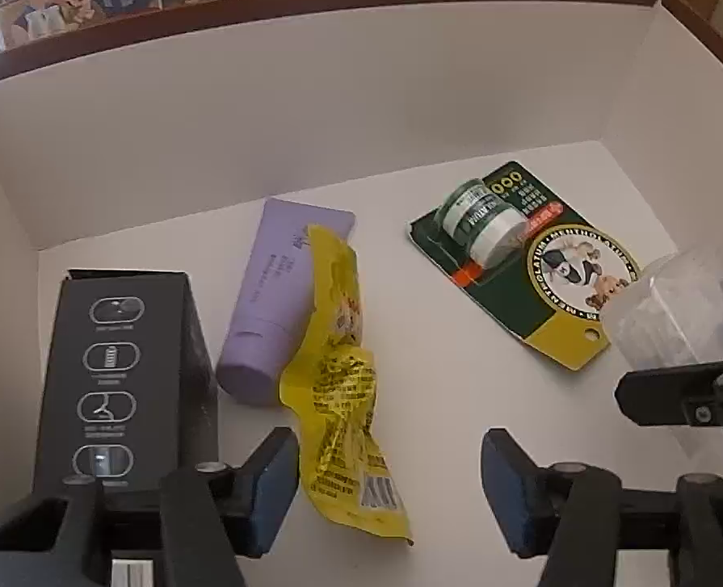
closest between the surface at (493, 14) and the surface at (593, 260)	surface at (493, 14)
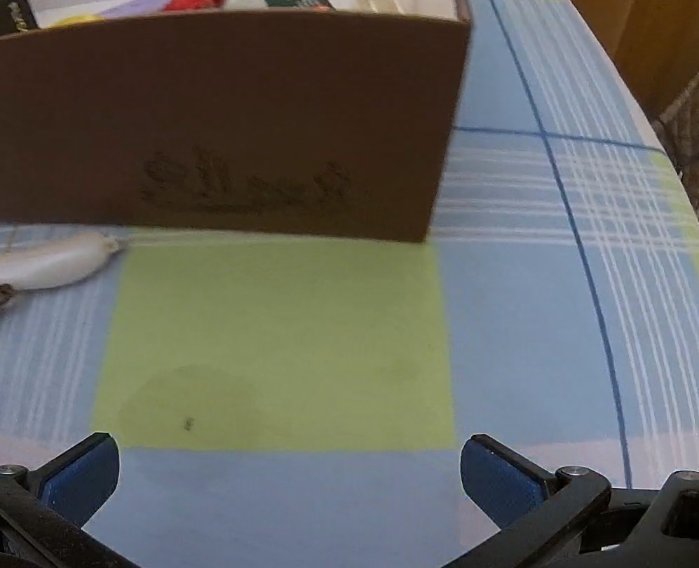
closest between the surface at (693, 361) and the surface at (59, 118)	surface at (59, 118)
